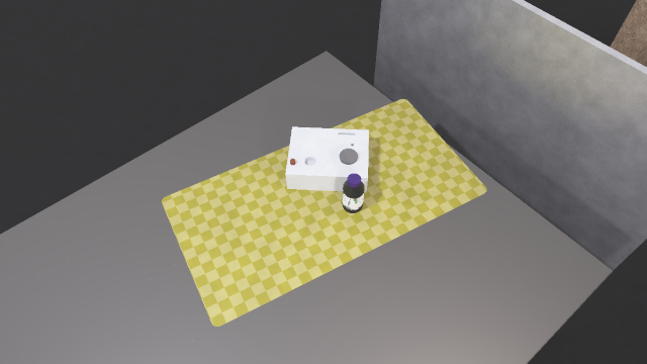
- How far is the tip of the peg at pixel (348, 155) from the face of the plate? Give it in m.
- 0.008 meters
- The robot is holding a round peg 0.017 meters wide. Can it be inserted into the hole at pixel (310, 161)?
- Yes
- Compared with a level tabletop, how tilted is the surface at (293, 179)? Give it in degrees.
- 89°
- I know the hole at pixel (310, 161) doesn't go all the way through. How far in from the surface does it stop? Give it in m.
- 0.013 meters
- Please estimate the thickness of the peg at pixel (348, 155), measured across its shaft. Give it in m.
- 0.043 meters
